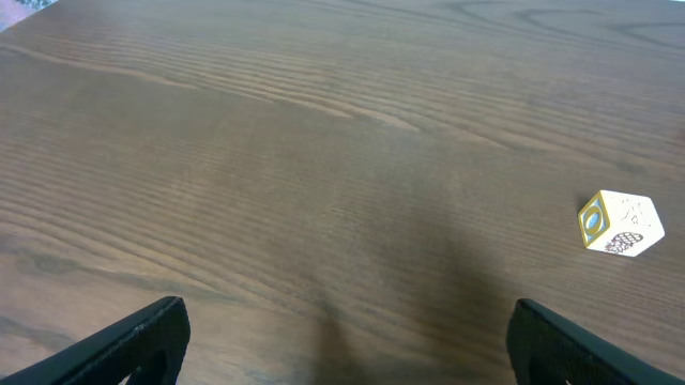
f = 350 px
Tell me the sideways distance I'd have to cover to line up with the pale block located at (622, 229). (Unit: centimetres) Answer: right by 16.9 centimeters
Along the direction of approach, how far does the pale block located at (622, 229) lie ahead of the tips? (Unit: centimetres) Answer: around 10.8 centimeters
